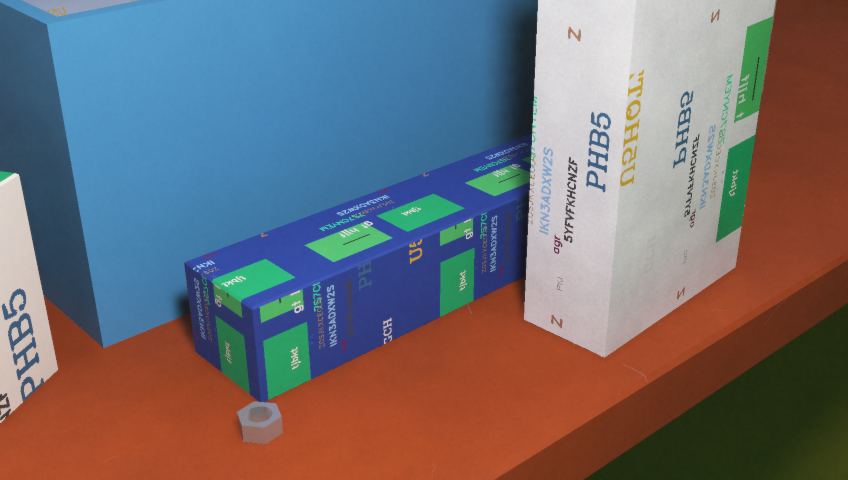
The straight-line distance between the surface at [429, 409] and the box located at [361, 271] is 0.053 m.
Looking through the camera, the surface at [682, 118] is about 0.360 m away.
Measured from the camera, the surface at [94, 205] is 0.361 m away.
Looking at the surface at [163, 264] and the nut located at [259, 422], what sits nearer the lens is the nut located at [259, 422].
Relative to the camera, the surface at [542, 329] sits at a depth of 0.393 m.
